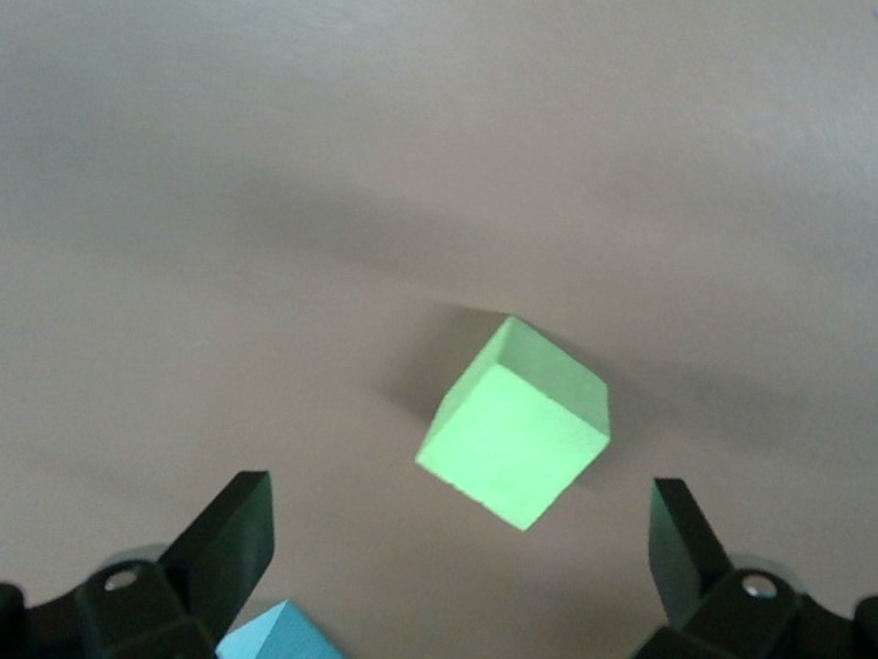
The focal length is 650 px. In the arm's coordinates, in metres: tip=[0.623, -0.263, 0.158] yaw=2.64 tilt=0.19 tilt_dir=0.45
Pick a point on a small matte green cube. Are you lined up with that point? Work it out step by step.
Small matte green cube: pixel (518, 427)
Where the gripper would land: (508, 348)
Offset right in the picture ≈ 0.005 m
Offset up in the picture ≈ -0.030 m
Picture right, in the arm's axes = (cos(yaw), sin(yaw)) = (cos(2.64), sin(2.64)) = (-0.877, 0.481)
Picture up, in the arm's axes = (-sin(yaw), cos(yaw)) = (-0.481, -0.877)
Move = offset right · picture right + offset up · picture up = 0.005 · (-0.877, 0.481) + (-0.030) · (-0.481, -0.877) = (0.010, 0.029) m
Goal = tip + move = (0.623, -0.263) + (0.010, 0.029) = (0.633, -0.234) m
Distance to move = √(0.010² + 0.029²) = 0.031 m
Lined up (within 0.02 m)? 0.031 ≥ 0.02, so no
